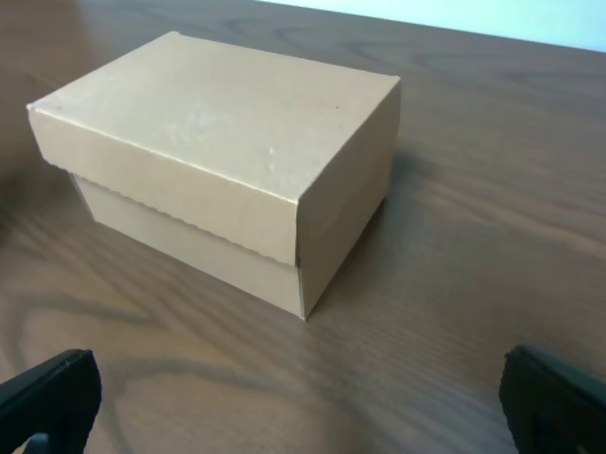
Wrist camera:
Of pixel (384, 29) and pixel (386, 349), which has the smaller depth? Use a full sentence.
Of pixel (384, 29) and pixel (386, 349), nearest the camera position is pixel (386, 349).
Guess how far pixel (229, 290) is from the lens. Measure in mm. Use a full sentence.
Looking through the camera, pixel (229, 290) is about 284 millimetres away.
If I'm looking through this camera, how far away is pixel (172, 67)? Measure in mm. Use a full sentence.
Along the camera's viewing axis, pixel (172, 67) is 291 millimetres out.
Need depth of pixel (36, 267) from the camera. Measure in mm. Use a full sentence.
Relative to the camera, pixel (36, 267) sits at a depth of 305 millimetres.
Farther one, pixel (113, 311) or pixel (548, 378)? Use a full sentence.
Of pixel (113, 311) and pixel (548, 378), the camera is farther from pixel (113, 311).
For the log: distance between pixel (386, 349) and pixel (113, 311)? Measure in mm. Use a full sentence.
Pixel (386, 349) and pixel (113, 311) are 173 millimetres apart.
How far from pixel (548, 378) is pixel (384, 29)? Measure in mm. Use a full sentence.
Pixel (548, 378) lies at a distance from pixel (384, 29) of about 581 millimetres.
